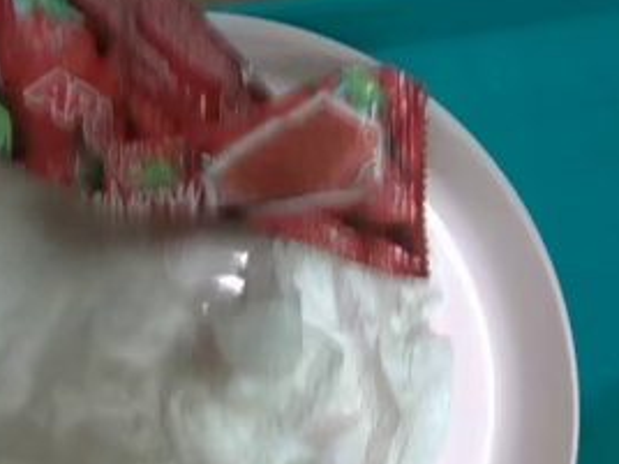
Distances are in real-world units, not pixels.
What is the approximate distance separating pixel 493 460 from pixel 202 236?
0.096 meters

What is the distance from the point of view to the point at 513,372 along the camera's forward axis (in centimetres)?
19.8

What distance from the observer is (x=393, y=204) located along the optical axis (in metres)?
0.191

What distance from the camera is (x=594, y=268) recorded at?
0.726 ft

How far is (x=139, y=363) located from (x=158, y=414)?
1.3 centimetres

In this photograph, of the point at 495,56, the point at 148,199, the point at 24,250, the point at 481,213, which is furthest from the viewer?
the point at 495,56

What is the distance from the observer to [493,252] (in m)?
0.199

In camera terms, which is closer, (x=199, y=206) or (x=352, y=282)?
(x=199, y=206)

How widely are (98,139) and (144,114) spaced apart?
23mm

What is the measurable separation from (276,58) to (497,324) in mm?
90

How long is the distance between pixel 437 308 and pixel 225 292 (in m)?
0.059

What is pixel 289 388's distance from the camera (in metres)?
0.193

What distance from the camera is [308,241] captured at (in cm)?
18.0

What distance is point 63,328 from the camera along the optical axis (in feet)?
0.573

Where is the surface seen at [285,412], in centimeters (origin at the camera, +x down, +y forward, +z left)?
(4.7, 19.3, 0.6)

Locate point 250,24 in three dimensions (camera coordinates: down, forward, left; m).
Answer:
(-0.050, 0.181, 0.014)

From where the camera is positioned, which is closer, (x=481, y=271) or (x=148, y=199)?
(x=148, y=199)

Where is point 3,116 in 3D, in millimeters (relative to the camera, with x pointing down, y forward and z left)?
(-18, 115, 48)

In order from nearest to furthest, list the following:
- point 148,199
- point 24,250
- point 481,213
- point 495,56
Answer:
point 148,199
point 24,250
point 481,213
point 495,56

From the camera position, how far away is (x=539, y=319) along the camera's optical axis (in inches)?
7.65

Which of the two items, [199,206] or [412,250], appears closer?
[199,206]

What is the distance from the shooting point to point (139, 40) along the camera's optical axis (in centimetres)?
15.5

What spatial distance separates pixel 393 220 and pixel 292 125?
37 millimetres
